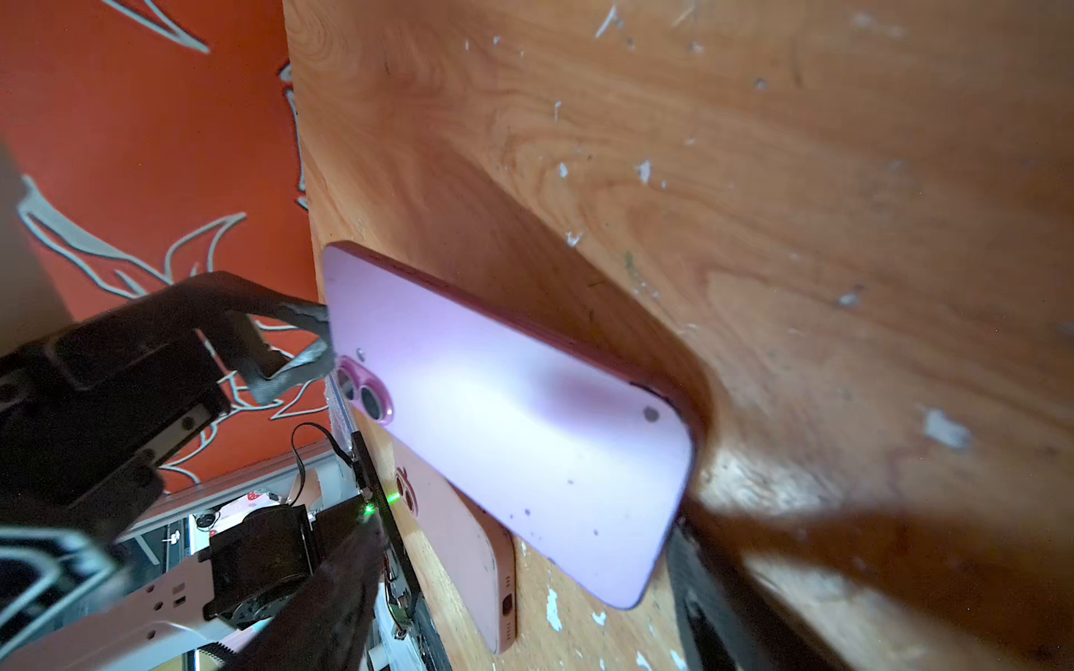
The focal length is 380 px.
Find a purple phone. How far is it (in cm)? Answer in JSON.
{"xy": [538, 423], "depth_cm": 10.4}
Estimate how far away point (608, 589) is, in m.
0.106
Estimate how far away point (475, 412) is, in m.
0.119
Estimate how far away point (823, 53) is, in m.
0.056
